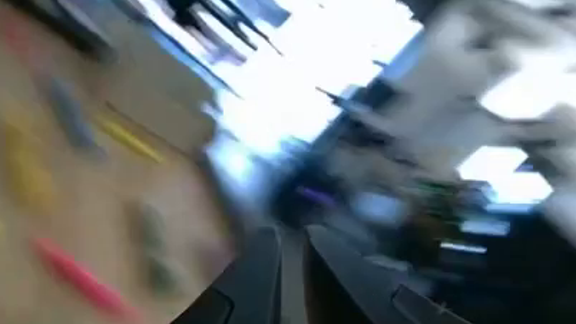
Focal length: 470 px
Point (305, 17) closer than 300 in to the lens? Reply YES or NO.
YES

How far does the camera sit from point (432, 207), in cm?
Approximately 383.8 cm.

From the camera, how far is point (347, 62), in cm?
Approximately 423.4 cm.

